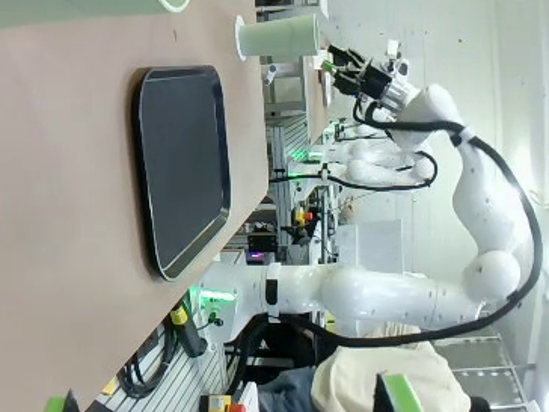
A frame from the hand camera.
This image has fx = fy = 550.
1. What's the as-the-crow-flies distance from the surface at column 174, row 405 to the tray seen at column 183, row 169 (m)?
0.595 meters
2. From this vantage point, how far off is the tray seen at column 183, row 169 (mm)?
703 millimeters
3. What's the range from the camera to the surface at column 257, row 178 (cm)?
112.2 centimeters
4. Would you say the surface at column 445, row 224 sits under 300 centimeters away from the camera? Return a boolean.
false
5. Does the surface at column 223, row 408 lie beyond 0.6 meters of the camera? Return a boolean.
true
